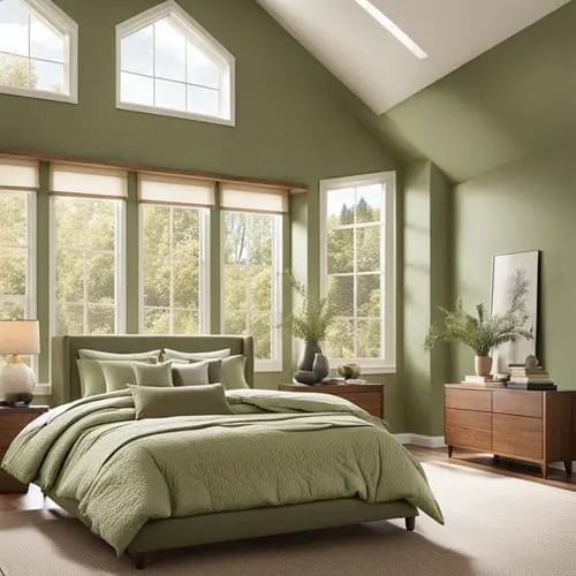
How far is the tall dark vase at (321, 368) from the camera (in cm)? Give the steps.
Edge pixels: (320, 352), (320, 382)
Physical span ≈ 26.3 cm
Span in pixels = 382 − 352 = 30 px
Focal length ≈ 890 px
Depth = focal length × physical span / span in pixels = 890 × 26.3 / 30 = 780.2 cm
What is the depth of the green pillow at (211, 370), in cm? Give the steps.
Edge pixels: (189, 363), (222, 363)
Physical span ≈ 24.9 cm
Span in pixels = 222 − 189 = 33 px
Depth = focal length × physical span / span in pixels = 890 × 24.9 / 33 = 671.5 cm
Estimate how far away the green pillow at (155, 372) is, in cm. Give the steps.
Edge pixels: (135, 376), (171, 373)
Physical span ≈ 26.3 cm
Span in pixels = √((171 − 135)² + (376 − 373)²) = 36 px
Depth = focal length × physical span / span in pixels = 890 × 26.3 / 36 = 650.2 cm
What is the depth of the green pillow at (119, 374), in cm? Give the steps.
Edge pixels: (103, 376), (135, 376)
Physical span ≈ 23.2 cm
Span in pixels = 135 − 103 = 32 px
Depth = focal length × physical span / span in pixels = 890 × 23.2 / 32 = 645.2 cm
